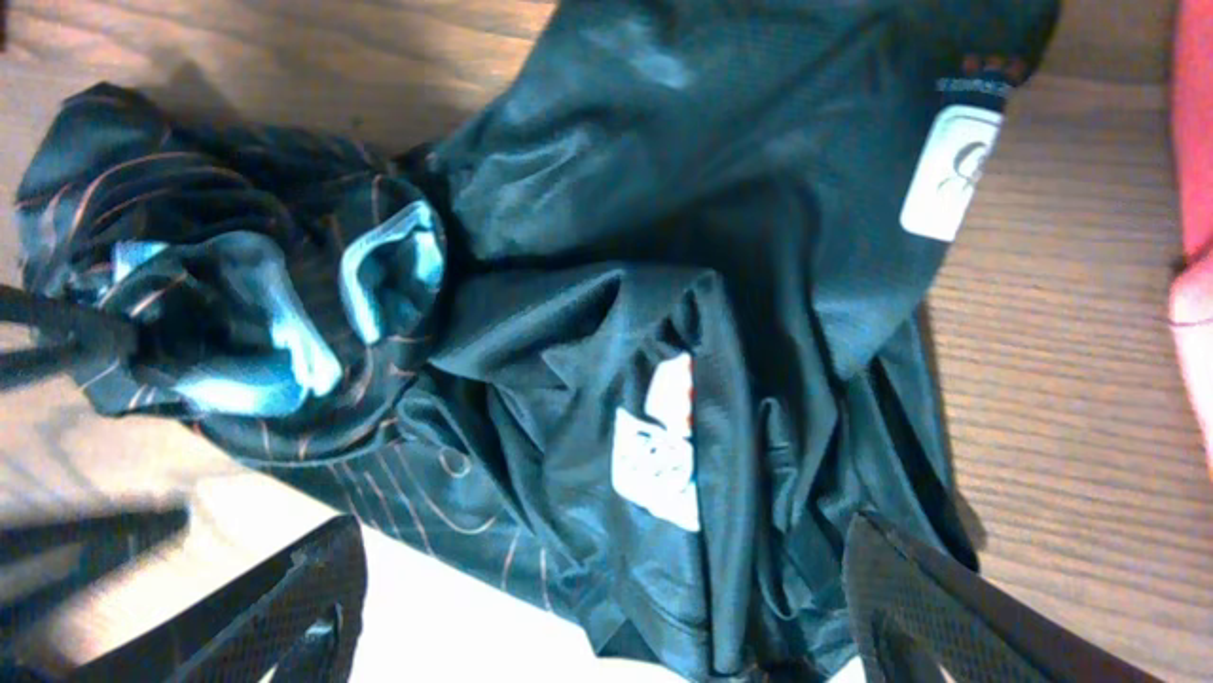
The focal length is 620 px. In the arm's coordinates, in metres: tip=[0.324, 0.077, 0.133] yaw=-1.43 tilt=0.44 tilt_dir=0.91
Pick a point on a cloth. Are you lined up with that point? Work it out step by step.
Cloth: at (620, 416)
Going straight down, the gripper lands at: (706, 414)
Gap right in the picture ≈ -0.029 m
Gap up in the picture ≈ -0.003 m
Picture right, in the arm's axes = (cos(yaw), sin(yaw)) = (cos(-1.43), sin(-1.43)) = (0.140, -0.990)
Picture up, in the arm's axes = (-sin(yaw), cos(yaw)) = (0.990, 0.140)
Move = gap right × picture right + gap up × picture up = -0.029 × (0.140, -0.990) + (-0.003) × (0.990, 0.140) = (-0.007, 0.028) m
New position = tip + move = (0.324, 0.077) + (-0.007, 0.028) = (0.317, 0.105) m
Distance to move = √((-0.007)² + 0.028²) = 0.029 m
Lined up (within 0.02 m)? 0.029 ≥ 0.02, so no
